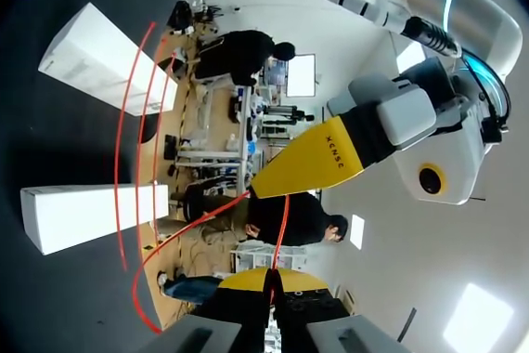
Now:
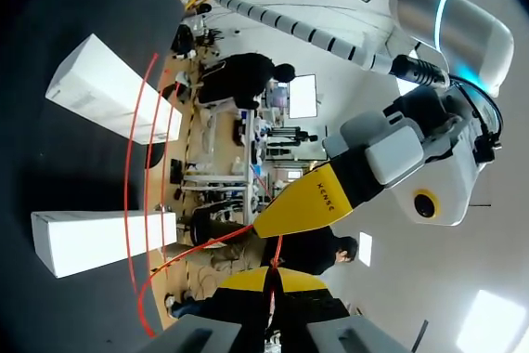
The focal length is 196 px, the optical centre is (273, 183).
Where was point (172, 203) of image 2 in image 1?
[165, 180]
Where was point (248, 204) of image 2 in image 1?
[242, 181]
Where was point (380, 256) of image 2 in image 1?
[372, 240]
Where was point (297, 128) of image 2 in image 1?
[294, 107]
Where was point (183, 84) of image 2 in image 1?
[179, 59]
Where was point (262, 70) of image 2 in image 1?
[261, 47]
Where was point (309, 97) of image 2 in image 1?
[307, 76]
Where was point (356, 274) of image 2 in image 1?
[347, 256]
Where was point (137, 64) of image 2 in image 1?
[134, 33]
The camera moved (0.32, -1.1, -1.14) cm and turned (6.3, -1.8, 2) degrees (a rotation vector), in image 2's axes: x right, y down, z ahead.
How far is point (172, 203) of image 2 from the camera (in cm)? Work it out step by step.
Match in image 1: (165, 180)
Lens distortion: too large to triangulate
Depth ≈ 171.4 cm
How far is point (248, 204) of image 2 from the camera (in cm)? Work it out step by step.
Match in image 1: (242, 181)
Lens distortion: small
Corrected for the turn = (242, 181) rotated by (-6.3, 1.8, -2) degrees = (248, 204)
Disparity in x = 248 − 248 = 0 px, too small to triangulate
Depth ≈ 183.2 cm
